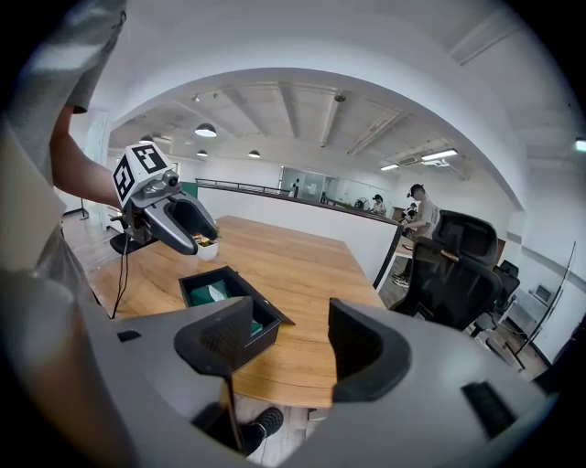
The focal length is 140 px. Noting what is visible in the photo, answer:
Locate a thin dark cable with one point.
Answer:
(115, 306)

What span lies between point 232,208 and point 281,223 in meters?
0.46

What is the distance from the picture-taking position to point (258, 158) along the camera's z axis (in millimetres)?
5443

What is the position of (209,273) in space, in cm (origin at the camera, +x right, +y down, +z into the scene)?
(-21.5, 10.7, 31.0)

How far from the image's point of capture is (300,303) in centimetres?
39.2

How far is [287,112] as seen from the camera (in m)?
3.46

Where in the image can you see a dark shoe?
(263, 422)

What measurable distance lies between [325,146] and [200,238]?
6.17 metres

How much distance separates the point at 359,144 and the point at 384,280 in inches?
202.11

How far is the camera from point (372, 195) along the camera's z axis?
564.0cm

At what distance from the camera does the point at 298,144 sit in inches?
205.85

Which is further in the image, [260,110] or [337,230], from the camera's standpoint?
[260,110]

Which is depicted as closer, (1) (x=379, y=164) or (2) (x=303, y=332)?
(2) (x=303, y=332)

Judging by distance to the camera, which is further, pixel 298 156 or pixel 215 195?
pixel 298 156

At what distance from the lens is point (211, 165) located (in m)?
5.57

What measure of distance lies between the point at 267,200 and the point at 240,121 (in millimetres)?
5034

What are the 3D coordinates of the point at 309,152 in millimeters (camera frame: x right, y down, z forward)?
(651, -3321, 5303)

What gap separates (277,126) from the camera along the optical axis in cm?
440.3

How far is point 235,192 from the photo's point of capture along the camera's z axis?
43.05 inches
